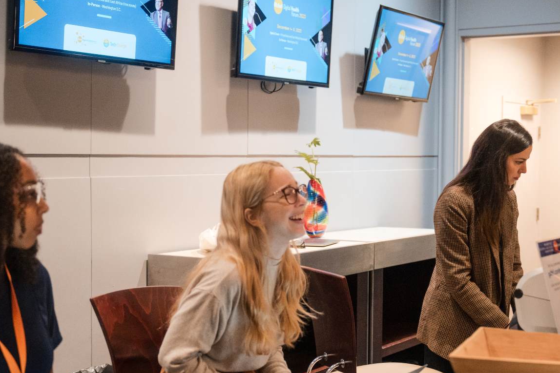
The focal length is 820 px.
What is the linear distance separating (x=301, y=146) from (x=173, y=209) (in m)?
1.06

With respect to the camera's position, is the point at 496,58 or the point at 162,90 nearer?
the point at 162,90

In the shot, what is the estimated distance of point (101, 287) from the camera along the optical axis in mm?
3437

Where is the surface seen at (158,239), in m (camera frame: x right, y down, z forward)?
(-0.55, 0.24, 3.70)

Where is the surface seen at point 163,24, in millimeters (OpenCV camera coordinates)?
(-492, -685, 3488)

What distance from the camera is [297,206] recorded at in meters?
2.32

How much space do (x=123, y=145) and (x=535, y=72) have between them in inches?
195

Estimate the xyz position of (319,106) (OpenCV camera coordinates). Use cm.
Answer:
(22, -46, 472)

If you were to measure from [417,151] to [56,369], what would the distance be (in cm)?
320

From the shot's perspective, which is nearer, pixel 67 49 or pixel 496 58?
pixel 67 49

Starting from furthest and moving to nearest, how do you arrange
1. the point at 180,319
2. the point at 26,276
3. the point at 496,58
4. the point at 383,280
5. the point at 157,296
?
the point at 496,58 → the point at 383,280 → the point at 157,296 → the point at 180,319 → the point at 26,276

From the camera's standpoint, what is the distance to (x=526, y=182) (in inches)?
284

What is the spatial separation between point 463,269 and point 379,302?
1584 millimetres

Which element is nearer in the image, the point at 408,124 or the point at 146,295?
the point at 146,295

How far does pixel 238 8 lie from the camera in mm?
3949

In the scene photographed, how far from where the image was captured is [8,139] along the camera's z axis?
3080 millimetres

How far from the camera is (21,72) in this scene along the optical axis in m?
3.13

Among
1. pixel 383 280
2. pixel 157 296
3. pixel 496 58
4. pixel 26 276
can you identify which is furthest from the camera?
pixel 496 58

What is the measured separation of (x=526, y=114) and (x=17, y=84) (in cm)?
514

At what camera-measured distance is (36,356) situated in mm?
1759

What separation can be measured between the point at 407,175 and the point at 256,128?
5.49 ft

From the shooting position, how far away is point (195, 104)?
3898mm

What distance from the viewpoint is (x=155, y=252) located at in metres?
3.68
